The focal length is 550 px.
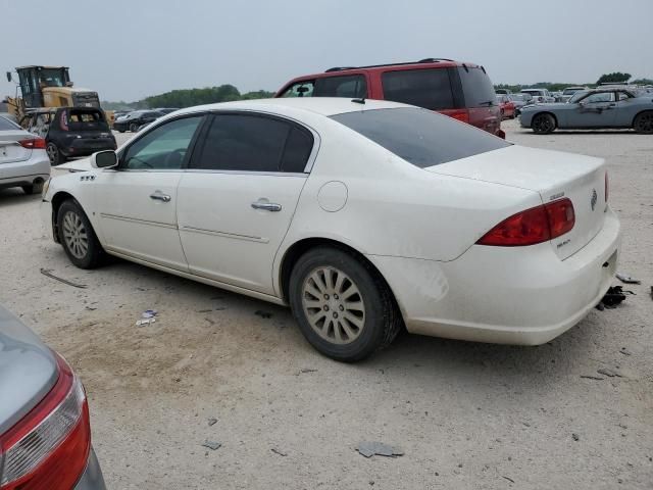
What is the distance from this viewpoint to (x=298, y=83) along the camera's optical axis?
8.59 metres

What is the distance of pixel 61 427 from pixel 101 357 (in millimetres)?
2172

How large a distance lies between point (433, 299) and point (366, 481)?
0.96 meters

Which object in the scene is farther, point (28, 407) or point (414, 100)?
point (414, 100)

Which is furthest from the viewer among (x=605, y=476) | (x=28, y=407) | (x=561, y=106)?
(x=561, y=106)

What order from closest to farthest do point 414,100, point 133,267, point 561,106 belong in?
point 133,267
point 414,100
point 561,106

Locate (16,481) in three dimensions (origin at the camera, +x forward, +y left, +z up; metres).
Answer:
(1.31, 0.73, -0.56)

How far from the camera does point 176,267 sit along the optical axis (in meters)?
4.22

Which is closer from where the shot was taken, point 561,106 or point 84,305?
point 84,305

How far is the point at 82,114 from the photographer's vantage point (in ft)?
49.3

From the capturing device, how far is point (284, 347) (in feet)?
11.7

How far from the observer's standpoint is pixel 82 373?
3.33 metres

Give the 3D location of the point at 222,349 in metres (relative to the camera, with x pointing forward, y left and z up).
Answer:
(3.57, 0.67, -0.67)

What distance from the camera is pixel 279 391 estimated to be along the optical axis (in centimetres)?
306

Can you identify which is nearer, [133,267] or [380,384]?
[380,384]

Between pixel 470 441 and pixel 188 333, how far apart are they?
6.79 ft

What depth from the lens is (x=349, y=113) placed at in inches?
141

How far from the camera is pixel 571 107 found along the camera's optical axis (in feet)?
59.0

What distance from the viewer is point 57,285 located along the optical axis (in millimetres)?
4867

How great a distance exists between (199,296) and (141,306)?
451 mm

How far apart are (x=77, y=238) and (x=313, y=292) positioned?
292 cm

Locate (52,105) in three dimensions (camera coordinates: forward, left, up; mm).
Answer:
(22578, 11163, 5675)

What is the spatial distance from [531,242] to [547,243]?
0.11m
